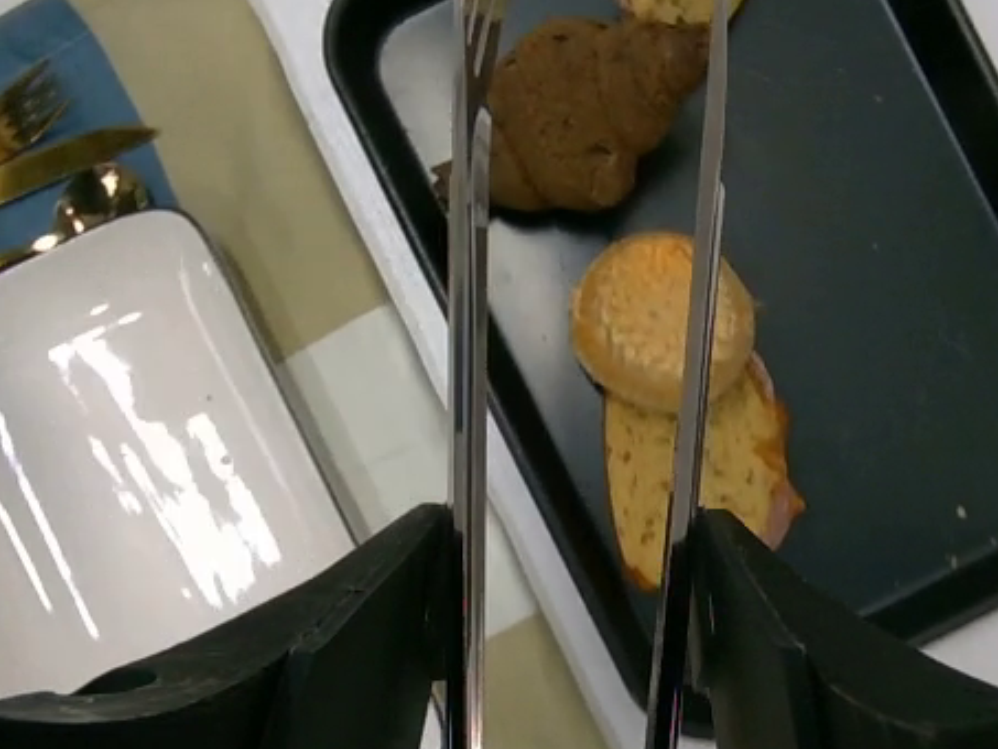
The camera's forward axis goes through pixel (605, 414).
1. In centimetres, how far is the bread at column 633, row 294 from the fingertips along x, y and z, given camera axes x right, y down, z forward? Positive values mean it lies in that axis's positive direction from the fingertips.
(1.6, -6.1, 15.5)
2. hey, could you tell me where the dark brown pastry is compared to the gripper's fingertips? i'd like x, y, z in centimetres, with the camera's axes being x right, y down, z forward.
(0.0, -13.5, 16.0)
